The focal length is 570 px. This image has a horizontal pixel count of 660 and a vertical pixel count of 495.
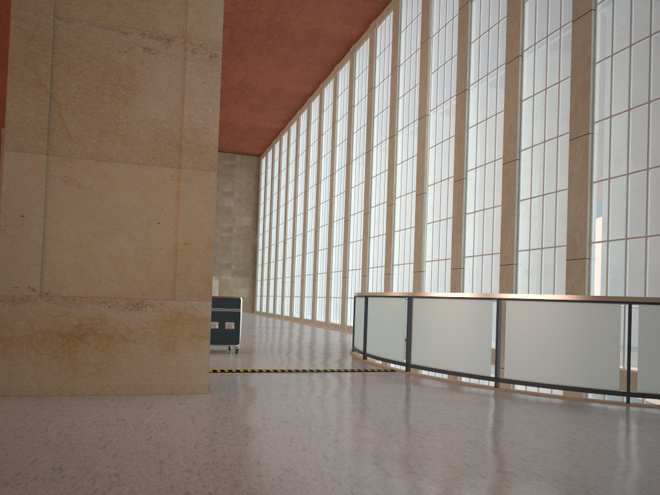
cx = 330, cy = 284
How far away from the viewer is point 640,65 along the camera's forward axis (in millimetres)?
14505

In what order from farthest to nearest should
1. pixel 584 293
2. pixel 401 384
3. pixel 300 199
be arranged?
1. pixel 300 199
2. pixel 584 293
3. pixel 401 384

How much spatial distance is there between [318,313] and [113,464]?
35.5 metres

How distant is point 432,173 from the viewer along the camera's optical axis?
985 inches

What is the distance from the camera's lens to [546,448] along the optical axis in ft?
20.4

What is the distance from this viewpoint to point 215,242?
6240 cm

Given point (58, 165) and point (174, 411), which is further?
point (58, 165)

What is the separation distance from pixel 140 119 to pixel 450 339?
6.98m

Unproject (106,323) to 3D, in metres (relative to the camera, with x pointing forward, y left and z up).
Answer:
(8.57, 3.36, -0.59)

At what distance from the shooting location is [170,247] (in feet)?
29.2

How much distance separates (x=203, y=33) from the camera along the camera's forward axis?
908cm

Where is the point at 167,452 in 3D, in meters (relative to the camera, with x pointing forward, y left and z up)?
(5.57, 1.58, -1.63)

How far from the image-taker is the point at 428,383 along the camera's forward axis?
35.9ft

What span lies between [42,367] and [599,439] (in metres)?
7.56

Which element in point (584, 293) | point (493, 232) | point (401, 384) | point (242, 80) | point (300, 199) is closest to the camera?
point (401, 384)

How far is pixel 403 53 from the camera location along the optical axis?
93.4 ft

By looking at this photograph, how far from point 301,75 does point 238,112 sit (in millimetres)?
10441

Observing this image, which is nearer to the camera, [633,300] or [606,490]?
[606,490]

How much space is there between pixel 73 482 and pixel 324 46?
35098mm

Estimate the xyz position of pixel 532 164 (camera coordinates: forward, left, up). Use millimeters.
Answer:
(18433, -6530, 3885)

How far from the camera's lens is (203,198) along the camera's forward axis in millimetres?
9041

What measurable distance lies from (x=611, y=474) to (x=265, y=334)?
19099 millimetres

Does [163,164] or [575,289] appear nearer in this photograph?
[163,164]
